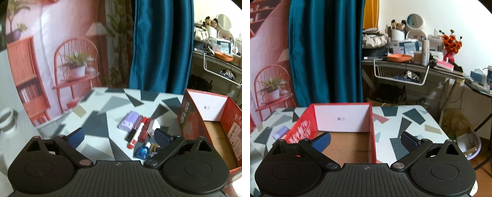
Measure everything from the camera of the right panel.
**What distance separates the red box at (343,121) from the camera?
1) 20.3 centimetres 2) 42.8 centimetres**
2)

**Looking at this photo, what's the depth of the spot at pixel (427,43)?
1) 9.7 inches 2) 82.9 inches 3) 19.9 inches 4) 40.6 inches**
3)

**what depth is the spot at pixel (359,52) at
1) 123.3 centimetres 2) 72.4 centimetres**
2)

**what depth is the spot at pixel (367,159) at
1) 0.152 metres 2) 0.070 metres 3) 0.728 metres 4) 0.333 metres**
4)

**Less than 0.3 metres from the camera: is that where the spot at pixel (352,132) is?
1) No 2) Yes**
1)

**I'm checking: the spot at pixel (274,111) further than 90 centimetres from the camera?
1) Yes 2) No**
2)

